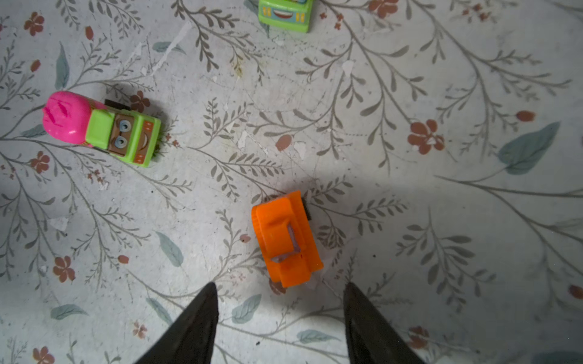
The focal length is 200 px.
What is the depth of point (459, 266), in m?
0.111
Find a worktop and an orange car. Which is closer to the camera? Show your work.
Worktop: pixel (441, 78), depth ≈ 11.3 cm
Orange car: pixel (285, 239), depth ≈ 9.0 cm
Comparison: 9.0 < 11.3
Closer to the camera: orange car
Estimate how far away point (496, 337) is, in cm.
10.8
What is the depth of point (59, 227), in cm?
14.6
